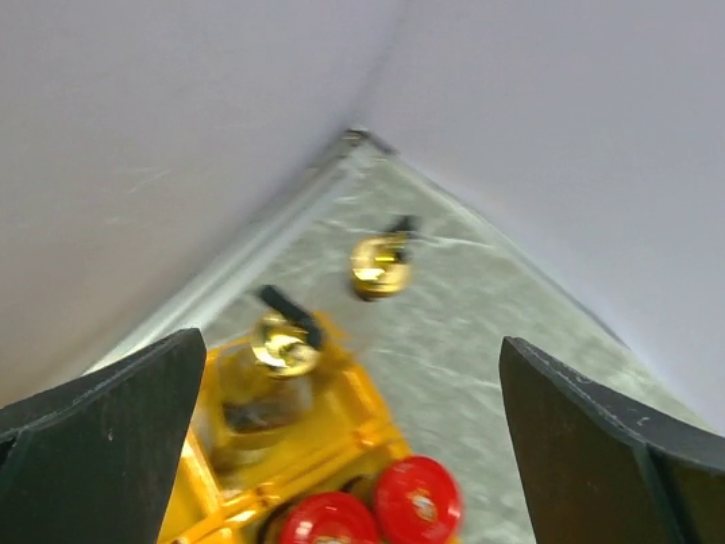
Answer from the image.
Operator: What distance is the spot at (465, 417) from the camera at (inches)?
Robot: About 21.9 in from the camera.
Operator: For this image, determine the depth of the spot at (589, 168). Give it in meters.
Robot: Looks like 0.556 m.
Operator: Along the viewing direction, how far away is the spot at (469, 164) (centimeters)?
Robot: Looks like 64.9 cm.
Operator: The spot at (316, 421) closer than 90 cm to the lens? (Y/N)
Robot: Y
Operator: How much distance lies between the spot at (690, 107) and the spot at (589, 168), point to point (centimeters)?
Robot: My estimate is 11.3 cm.
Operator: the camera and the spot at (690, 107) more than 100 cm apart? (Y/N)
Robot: N
